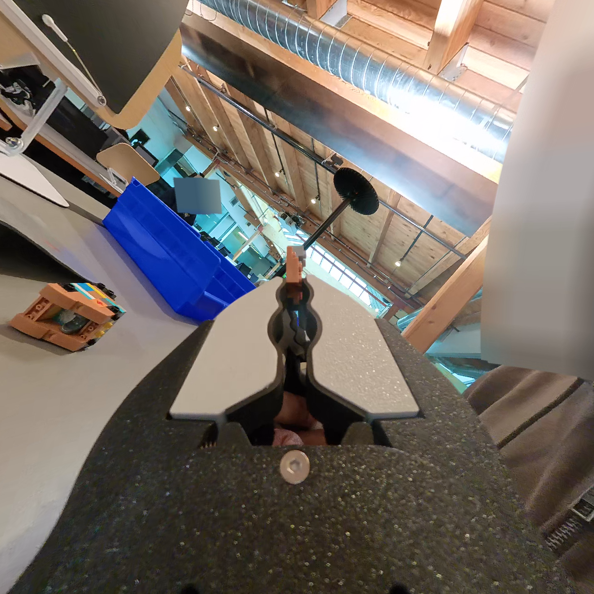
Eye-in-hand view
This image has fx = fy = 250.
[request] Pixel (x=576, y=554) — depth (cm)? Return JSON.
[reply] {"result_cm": 12.5}
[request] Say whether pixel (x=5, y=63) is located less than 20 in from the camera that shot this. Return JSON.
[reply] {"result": false}
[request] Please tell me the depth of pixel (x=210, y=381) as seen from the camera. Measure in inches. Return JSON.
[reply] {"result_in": 2.8}
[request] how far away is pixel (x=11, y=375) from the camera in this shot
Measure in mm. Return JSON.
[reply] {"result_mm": 126}
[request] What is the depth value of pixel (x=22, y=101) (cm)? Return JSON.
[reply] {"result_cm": 138.6}
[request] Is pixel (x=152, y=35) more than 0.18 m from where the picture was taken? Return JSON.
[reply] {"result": true}
